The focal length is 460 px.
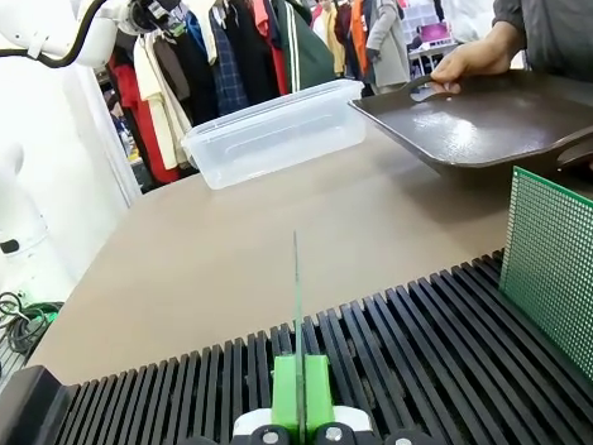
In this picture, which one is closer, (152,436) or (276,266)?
(152,436)

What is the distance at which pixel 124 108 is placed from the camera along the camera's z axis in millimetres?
2017

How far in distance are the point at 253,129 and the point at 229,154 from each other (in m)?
0.059

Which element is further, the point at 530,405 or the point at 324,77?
the point at 324,77

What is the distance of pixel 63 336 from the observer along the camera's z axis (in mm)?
414

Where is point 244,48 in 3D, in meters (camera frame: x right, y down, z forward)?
(-0.218, -0.743, 1.843)

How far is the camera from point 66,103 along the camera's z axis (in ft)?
5.704

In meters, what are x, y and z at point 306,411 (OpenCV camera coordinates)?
(0.003, 0.056, 0.127)

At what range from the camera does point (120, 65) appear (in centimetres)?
195.5

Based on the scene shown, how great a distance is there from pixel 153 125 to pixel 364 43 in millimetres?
1917

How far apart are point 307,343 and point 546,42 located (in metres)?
0.542

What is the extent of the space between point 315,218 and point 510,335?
0.315 metres

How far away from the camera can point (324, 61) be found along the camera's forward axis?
184.9 centimetres

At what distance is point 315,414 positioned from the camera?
4.96 inches

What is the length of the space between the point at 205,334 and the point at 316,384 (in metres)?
0.217

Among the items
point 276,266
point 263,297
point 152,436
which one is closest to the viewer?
point 152,436

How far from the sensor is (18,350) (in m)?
0.705

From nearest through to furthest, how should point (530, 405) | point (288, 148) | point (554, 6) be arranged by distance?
1. point (530, 405)
2. point (554, 6)
3. point (288, 148)

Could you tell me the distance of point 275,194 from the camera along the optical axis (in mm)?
656

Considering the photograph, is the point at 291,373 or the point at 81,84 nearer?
the point at 291,373

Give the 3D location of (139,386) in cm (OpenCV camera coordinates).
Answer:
(-10.0, 10.3, 26.5)

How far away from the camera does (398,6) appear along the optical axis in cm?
311.9

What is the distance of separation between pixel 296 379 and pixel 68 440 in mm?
180
